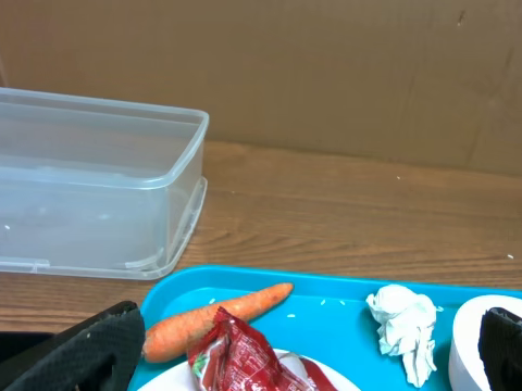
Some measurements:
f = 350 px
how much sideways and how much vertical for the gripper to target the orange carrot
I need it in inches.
3.5 inches left, then 4.7 inches down.

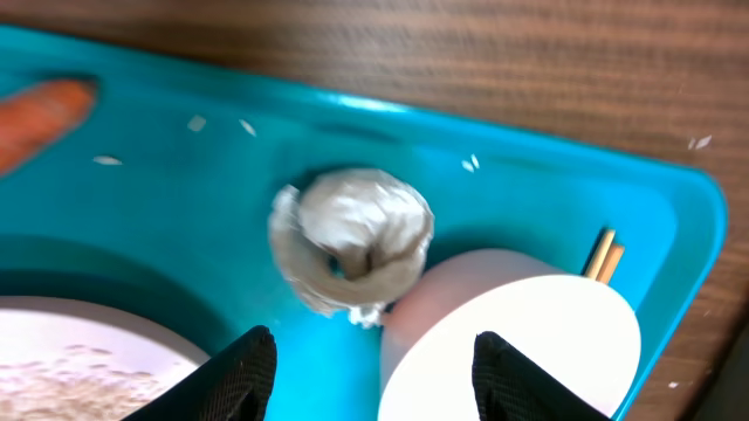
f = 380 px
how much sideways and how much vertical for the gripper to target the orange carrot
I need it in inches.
3.9 inches left, then 1.9 inches up.

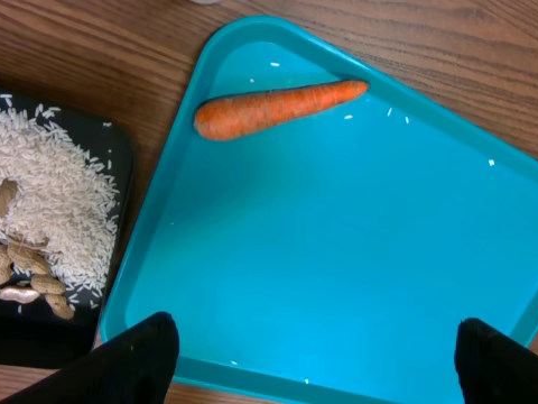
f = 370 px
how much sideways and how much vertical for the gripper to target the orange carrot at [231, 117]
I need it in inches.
2.3 inches left, then 0.6 inches up.

